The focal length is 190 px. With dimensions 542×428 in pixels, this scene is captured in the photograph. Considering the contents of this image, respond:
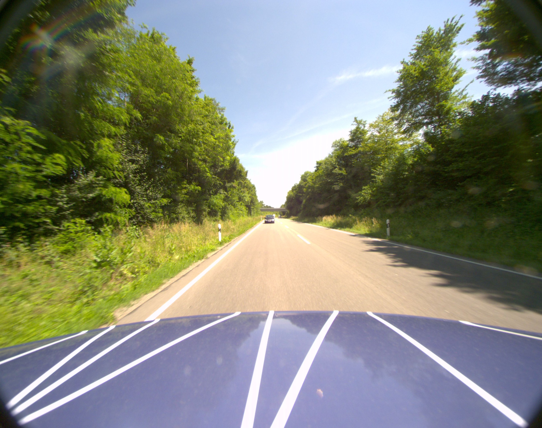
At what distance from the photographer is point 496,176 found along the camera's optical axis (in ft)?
34.9

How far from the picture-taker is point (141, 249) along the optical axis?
6.68 metres

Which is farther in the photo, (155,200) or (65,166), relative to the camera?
(155,200)

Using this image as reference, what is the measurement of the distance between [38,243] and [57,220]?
2.53 feet

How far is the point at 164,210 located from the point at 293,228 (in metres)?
12.3

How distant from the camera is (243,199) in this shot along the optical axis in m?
41.5

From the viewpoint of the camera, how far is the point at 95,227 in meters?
7.48

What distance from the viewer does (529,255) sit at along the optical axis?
5.64m

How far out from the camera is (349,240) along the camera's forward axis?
10.9 meters

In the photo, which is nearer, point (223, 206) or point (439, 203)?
point (439, 203)

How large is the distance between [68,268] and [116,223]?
10.7 feet

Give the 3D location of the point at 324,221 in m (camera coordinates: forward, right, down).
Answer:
(26.71, 7.42, 0.67)

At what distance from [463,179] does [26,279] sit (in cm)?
2092

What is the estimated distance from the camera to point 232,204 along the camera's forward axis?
36.4 metres

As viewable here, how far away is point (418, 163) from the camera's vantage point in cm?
1495

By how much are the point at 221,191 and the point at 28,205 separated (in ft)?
65.6

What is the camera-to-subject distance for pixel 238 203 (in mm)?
39844

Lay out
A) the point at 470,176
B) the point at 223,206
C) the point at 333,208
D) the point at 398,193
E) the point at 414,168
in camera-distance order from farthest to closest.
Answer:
the point at 333,208
the point at 223,206
the point at 398,193
the point at 414,168
the point at 470,176

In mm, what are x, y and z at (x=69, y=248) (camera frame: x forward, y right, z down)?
(5875, -6240, 993)

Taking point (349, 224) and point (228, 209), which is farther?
point (228, 209)

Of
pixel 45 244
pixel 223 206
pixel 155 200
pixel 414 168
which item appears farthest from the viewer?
pixel 223 206

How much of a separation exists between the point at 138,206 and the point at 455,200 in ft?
60.8

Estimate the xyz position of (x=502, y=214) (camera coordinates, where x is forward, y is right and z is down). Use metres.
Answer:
(9.27, 11.23, -0.10)
